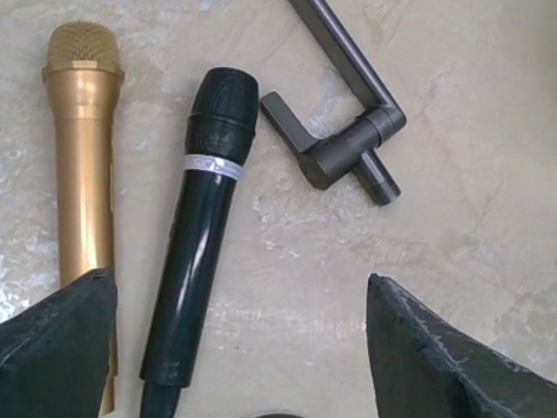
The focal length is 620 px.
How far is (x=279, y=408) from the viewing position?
1.334 ft

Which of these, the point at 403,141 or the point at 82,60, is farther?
the point at 403,141

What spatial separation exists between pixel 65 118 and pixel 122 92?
0.188 feet

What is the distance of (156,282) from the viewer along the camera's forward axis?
39.5 cm

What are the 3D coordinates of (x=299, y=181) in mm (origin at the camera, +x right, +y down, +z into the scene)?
(15, -20, 438)

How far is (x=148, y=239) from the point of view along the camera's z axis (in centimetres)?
39.8

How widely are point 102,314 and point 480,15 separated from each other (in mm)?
472

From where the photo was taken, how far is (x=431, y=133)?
0.479m

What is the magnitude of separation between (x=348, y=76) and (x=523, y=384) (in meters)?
0.389

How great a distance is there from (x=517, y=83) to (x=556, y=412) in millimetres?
491

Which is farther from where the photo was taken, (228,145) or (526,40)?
(526,40)

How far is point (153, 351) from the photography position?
36.5 centimetres

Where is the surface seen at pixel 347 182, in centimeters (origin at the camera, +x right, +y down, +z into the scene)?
(5.0, -2.0, 44.9)

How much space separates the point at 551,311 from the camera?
19.15 inches

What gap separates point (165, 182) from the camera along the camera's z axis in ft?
1.338

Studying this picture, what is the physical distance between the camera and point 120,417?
375 mm

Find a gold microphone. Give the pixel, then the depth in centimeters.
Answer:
(85,173), 35.9 centimeters

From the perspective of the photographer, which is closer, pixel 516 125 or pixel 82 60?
pixel 82 60

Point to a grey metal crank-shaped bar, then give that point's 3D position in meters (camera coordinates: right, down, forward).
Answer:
(341, 50), at (0.046, -0.115, 0.444)
